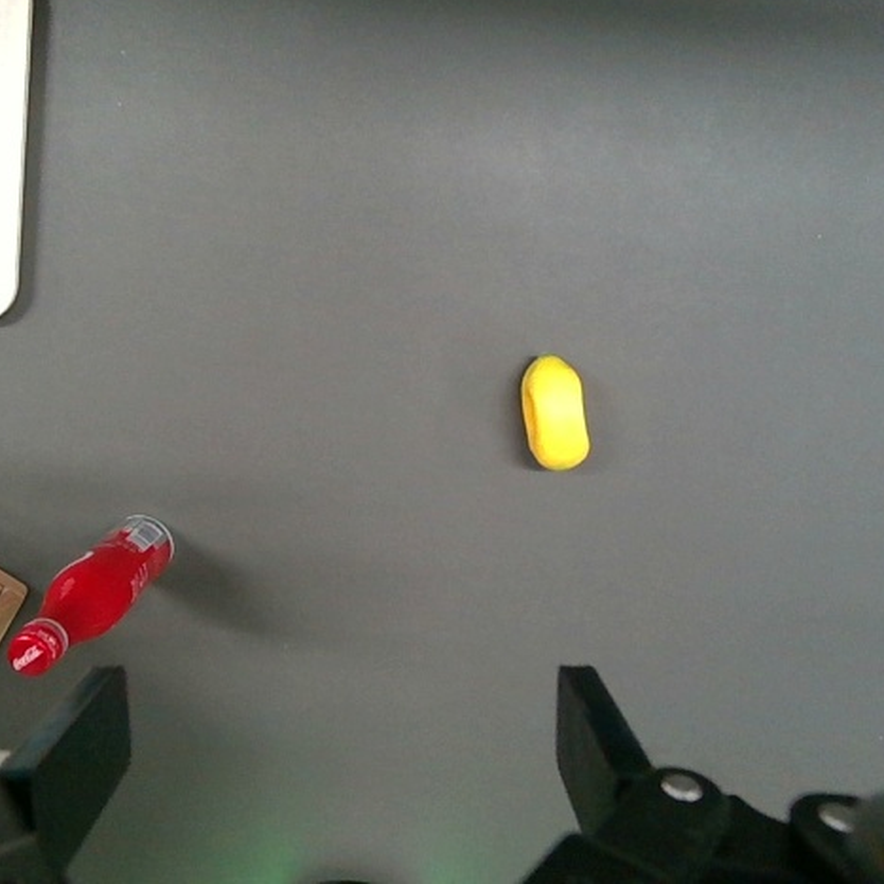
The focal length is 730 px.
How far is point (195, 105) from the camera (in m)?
0.529
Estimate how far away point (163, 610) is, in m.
0.613
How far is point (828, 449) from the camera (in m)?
0.569
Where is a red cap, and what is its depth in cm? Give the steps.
Position in the image: (40, 642)
Edge pixels: (20, 630), (53, 664)
Span in pixels = sqrt((53 - 20)^2 + (664 - 630)^2) = 47 px
Actual span: about 2.8 cm
Distance from the camera = focal length * actual span / span in pixels = 730 * 2.8 / 47 = 43.5 cm
